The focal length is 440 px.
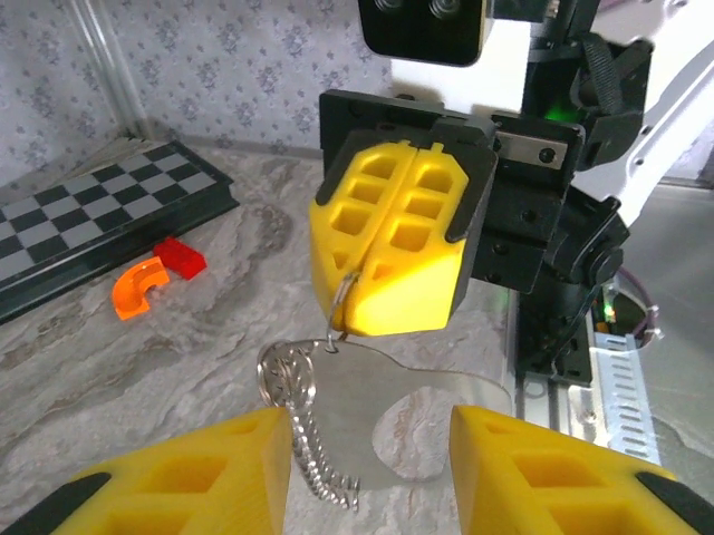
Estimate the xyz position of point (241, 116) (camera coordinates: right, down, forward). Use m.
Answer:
(-0.223, -0.280, 0.804)

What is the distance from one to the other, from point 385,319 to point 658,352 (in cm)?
43.3

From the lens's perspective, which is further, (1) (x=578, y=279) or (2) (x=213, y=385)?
(2) (x=213, y=385)

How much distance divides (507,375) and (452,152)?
334mm

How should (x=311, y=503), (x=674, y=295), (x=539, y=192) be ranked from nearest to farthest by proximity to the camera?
(x=539, y=192) → (x=311, y=503) → (x=674, y=295)

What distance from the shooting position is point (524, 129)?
6.29 inches

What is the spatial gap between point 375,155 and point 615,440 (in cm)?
36.5

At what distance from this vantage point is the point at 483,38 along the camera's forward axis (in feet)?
0.44

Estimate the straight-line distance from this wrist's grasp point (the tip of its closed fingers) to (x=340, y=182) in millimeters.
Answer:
80

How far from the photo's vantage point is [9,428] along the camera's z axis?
0.40 m

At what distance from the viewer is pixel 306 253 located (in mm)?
561

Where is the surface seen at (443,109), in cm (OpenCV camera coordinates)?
(3.1, -6.0, 16.5)

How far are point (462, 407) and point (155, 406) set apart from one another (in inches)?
15.79

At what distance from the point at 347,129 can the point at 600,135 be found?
156mm

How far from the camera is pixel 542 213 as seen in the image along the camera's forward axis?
16.7cm

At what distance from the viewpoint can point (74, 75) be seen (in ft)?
2.43

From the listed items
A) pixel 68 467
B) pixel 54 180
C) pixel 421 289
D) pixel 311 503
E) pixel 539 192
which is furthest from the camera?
pixel 54 180

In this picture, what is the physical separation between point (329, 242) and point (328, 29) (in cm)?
63.9

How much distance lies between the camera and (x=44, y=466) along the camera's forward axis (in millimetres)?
371

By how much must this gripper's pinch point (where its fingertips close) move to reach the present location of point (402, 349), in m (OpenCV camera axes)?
(0.039, 0.048, 0.357)

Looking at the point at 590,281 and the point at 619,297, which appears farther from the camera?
the point at 619,297

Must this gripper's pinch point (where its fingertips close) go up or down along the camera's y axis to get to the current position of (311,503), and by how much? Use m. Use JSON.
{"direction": "down", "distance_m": 0.152}

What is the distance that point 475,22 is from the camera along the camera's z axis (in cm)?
13.0

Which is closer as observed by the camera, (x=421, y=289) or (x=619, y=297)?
(x=421, y=289)

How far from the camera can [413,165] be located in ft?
0.47

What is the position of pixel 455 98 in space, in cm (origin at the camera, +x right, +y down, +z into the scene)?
(3.6, -6.6, 17.1)

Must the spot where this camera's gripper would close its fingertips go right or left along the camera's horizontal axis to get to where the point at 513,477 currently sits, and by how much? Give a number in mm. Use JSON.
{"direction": "right", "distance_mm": 21}
